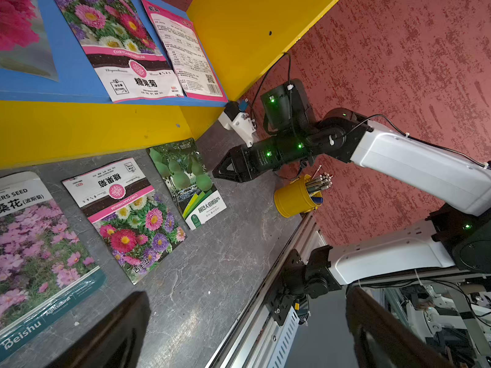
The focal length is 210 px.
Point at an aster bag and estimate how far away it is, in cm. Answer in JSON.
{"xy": [127, 212], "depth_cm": 33.8}
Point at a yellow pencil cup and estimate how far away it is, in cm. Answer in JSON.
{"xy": [293, 201], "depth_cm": 61.5}
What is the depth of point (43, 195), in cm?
26.9
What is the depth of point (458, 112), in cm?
51.1
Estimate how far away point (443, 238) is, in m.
0.311
